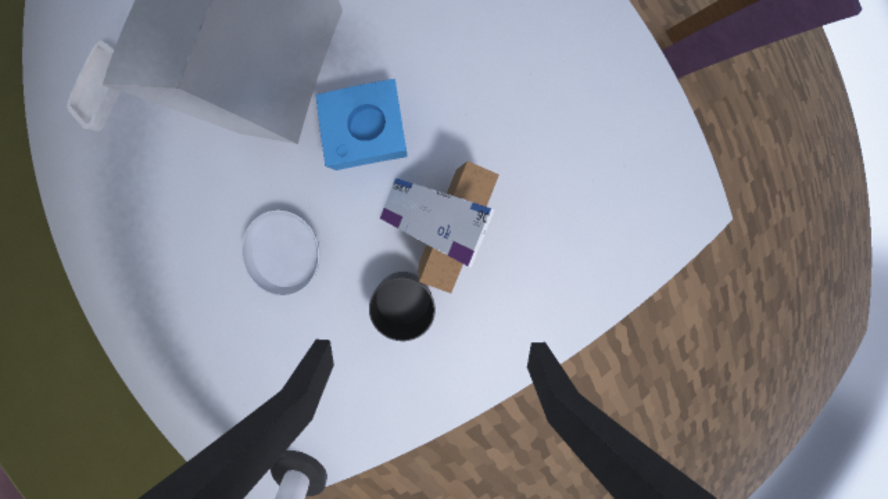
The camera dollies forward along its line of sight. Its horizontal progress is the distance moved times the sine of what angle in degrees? Roughly 9 degrees
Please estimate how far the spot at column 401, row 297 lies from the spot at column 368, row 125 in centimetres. Roughly 19.8 cm
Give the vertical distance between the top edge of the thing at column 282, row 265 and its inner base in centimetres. Roughly 1.5 cm
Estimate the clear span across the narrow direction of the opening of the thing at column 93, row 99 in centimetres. Roughly 9.8 cm
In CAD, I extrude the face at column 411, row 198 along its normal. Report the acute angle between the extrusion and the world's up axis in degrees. Roughly 56 degrees
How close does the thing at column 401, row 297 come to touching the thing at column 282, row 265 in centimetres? Roughly 7.0 cm
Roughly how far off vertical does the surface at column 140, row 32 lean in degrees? Roughly 90 degrees
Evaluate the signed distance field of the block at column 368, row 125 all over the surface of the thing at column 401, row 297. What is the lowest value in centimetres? Roughly 12.7 cm
